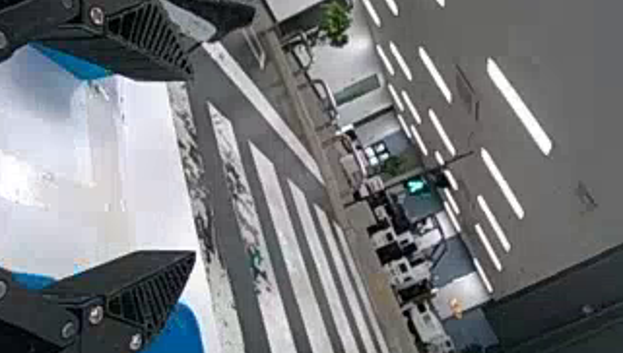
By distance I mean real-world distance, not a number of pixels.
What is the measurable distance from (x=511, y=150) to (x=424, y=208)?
4.612 metres

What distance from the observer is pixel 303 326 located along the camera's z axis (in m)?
3.265

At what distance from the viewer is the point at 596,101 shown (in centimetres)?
304.6

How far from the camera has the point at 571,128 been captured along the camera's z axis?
3635 millimetres

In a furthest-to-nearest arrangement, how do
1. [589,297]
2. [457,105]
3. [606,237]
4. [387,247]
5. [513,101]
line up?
[387,247], [457,105], [513,101], [606,237], [589,297]

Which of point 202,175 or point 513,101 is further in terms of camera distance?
point 513,101

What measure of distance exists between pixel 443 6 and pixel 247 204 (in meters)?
3.912

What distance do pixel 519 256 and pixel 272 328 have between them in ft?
20.973

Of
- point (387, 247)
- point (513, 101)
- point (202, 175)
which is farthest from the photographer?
point (387, 247)

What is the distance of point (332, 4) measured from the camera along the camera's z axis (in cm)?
805.4

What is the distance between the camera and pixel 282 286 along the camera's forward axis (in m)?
3.193

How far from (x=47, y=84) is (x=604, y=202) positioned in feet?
14.136

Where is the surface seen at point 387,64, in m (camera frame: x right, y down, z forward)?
(1.493, -2.193, 8.130)

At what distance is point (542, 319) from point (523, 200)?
509.4 cm

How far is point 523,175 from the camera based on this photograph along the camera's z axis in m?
5.452

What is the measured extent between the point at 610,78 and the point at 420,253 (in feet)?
25.526

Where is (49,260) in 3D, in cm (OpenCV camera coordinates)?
(-23.6, 7.6, 39.6)

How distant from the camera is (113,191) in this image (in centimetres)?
52.8

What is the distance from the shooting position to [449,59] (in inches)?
240.99

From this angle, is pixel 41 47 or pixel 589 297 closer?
pixel 41 47

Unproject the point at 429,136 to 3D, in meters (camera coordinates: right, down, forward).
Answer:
(2.339, -0.786, 8.160)

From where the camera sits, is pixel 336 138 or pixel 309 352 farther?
pixel 336 138

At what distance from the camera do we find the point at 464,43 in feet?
17.150
